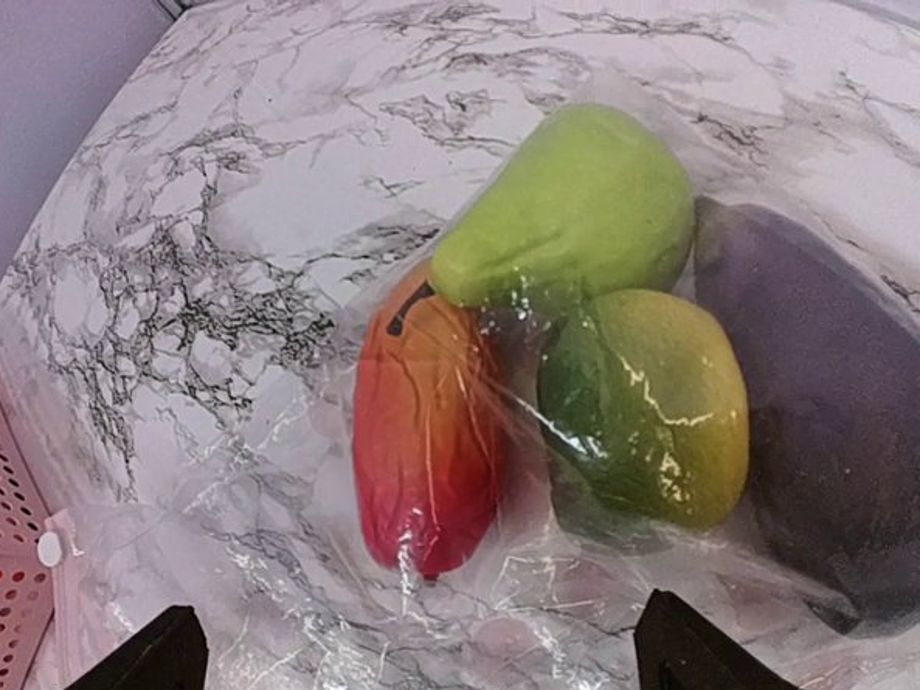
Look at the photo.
Input: A bar sliding in from the right side of the image would reach which one last, the green pear @ [587, 213] or the purple eggplant @ [824, 348]?
Output: the green pear
Input: To shift a digital zoom from framing the green pear @ [587, 213] to framing the purple eggplant @ [824, 348], which horizontal direction must the view pan in the image, left or right?
Output: right
